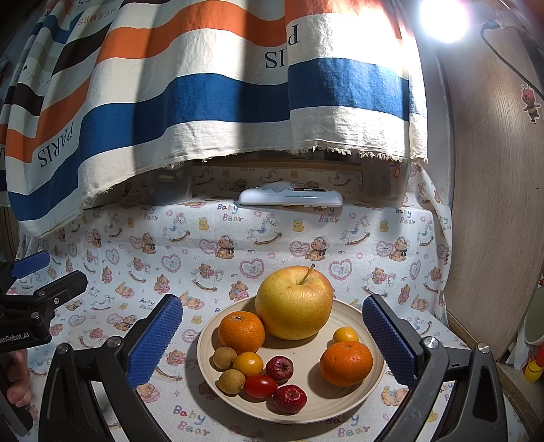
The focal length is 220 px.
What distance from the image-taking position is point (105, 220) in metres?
0.302

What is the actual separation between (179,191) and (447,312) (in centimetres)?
48.4

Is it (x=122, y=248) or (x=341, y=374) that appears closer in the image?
(x=341, y=374)

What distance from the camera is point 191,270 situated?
317mm

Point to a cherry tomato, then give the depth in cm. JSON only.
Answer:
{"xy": [261, 385], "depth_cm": 14.1}

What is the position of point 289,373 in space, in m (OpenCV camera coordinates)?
(0.016, 0.136, 0.160)

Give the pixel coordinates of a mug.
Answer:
[542,319]

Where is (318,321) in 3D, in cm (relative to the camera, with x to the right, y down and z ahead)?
(4.8, 10.2, 20.2)

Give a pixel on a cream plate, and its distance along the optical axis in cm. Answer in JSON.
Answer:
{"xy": [347, 312], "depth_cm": 24.6}

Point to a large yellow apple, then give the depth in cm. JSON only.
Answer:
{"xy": [294, 302], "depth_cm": 20.4}

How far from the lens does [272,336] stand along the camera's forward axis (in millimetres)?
224

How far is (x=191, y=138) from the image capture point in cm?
22.3

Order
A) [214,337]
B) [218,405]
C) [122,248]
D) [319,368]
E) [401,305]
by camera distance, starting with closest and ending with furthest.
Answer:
1. [218,405]
2. [319,368]
3. [214,337]
4. [401,305]
5. [122,248]

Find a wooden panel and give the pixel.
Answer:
(499,192)

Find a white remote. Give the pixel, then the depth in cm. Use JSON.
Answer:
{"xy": [291, 197], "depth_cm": 28.0}

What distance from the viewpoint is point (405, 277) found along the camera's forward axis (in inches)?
10.94

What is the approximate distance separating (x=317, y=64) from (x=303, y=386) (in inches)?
13.19

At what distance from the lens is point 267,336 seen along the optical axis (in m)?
0.225

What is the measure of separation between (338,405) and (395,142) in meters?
0.278

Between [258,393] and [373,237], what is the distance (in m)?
0.256

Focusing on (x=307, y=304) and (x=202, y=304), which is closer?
(x=307, y=304)

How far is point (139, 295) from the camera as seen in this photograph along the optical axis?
0.297 meters

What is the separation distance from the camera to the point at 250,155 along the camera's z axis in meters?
0.442
